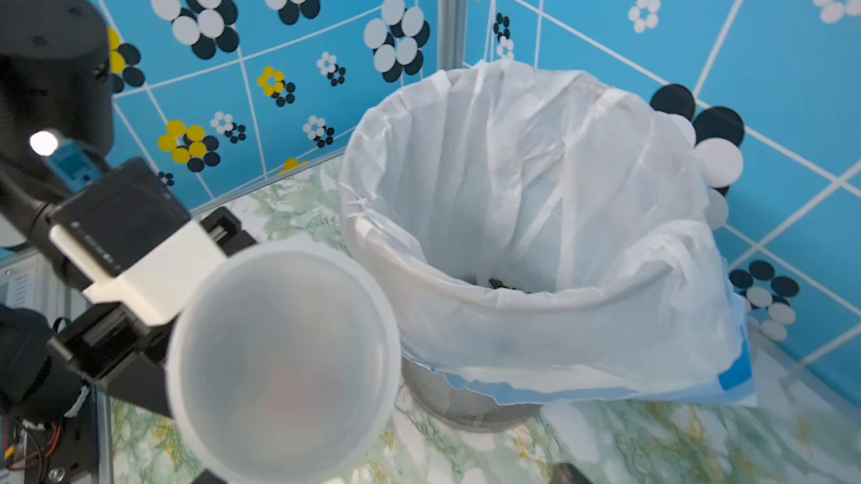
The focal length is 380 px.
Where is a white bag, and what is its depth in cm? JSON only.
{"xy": [516, 174], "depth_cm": 37.6}
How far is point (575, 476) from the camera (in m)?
0.09
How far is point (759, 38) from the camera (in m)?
0.38
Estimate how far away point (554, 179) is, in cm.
36.3
